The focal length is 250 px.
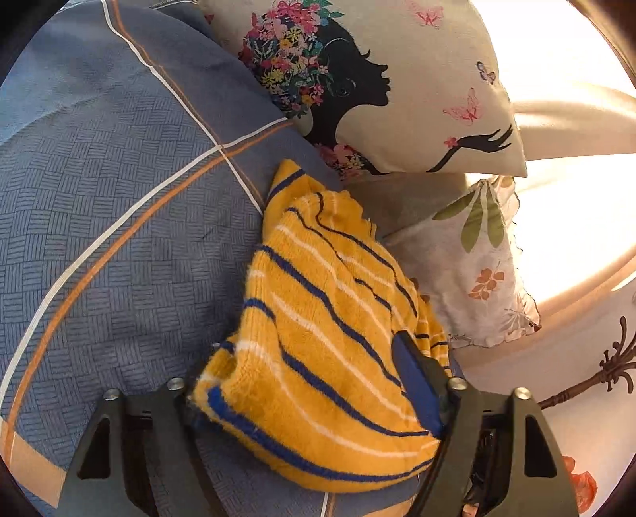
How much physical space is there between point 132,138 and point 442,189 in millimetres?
376

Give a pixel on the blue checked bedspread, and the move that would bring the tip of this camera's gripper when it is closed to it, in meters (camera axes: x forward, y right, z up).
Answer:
(119, 223), offset (-0.049, -0.088, 0.055)

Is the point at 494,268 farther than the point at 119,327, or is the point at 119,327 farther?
the point at 494,268

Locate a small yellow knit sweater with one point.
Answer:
(318, 346)

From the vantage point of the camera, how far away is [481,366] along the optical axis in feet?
2.178

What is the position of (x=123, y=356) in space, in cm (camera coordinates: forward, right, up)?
(6.8, -7.5, -3.5)

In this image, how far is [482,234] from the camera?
0.995 feet

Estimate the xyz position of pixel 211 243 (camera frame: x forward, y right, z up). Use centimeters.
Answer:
(12.3, -5.7, 1.3)

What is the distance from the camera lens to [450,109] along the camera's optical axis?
0.542 ft

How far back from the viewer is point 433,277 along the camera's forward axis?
1.296 feet

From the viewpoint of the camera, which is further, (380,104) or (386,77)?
(380,104)

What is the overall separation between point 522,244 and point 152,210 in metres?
0.549

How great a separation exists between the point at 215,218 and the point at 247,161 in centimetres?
6.4

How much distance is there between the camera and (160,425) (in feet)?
0.163

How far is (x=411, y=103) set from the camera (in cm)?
17.6

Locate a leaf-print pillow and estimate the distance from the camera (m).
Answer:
(477, 271), 0.345 m

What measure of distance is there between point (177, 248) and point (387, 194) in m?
0.337

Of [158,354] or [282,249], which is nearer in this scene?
[158,354]

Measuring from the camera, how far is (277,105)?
0.219m

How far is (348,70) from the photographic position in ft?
0.537
